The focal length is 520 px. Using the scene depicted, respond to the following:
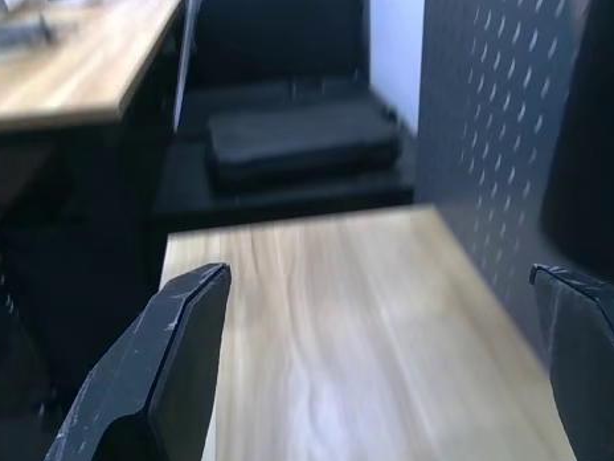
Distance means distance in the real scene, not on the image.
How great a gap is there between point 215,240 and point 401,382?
25.7cm

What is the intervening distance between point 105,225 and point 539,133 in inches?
19.37

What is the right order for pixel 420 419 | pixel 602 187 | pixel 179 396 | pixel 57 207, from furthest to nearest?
pixel 57 207
pixel 420 419
pixel 602 187
pixel 179 396

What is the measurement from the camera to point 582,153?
0.437 ft

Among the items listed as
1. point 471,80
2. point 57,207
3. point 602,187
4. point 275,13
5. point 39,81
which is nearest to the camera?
point 602,187

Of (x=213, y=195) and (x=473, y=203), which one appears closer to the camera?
(x=473, y=203)

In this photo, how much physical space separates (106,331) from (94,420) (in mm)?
891

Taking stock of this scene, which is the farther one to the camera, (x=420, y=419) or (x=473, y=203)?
(x=473, y=203)

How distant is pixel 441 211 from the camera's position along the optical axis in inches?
21.18

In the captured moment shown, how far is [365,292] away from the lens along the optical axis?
0.45 m

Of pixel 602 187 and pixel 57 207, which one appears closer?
pixel 602 187

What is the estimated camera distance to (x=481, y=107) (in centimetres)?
42.5

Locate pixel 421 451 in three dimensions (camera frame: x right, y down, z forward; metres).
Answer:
(0.070, 0.135, 0.310)

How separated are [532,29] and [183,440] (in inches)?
13.39

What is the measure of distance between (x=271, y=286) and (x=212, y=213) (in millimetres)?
392

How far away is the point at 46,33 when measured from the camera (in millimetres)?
839

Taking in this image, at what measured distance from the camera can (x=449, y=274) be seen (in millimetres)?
463

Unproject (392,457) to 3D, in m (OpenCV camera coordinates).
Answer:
(0.052, 0.137, 0.308)

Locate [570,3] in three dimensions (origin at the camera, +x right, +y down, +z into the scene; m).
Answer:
(0.145, -0.125, 0.282)

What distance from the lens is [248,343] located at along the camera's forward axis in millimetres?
402

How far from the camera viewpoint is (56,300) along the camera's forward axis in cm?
85.8

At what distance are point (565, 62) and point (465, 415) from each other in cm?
22.7

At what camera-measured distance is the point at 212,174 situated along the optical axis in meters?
0.88
